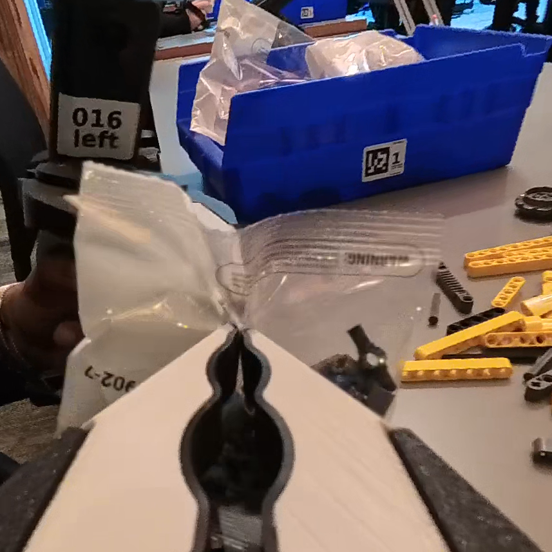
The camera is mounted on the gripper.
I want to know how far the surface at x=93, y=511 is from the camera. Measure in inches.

2.8 inches or so.

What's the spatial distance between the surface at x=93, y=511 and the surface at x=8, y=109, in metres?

1.321 metres or so.

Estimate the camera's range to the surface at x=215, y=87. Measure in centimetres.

The camera is 58.2 centimetres from the surface at x=215, y=87.

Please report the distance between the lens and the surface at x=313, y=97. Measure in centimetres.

About 43.7 centimetres from the camera.

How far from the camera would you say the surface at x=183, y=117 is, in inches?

Looks like 24.0 inches.

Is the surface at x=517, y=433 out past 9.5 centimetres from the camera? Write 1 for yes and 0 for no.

1

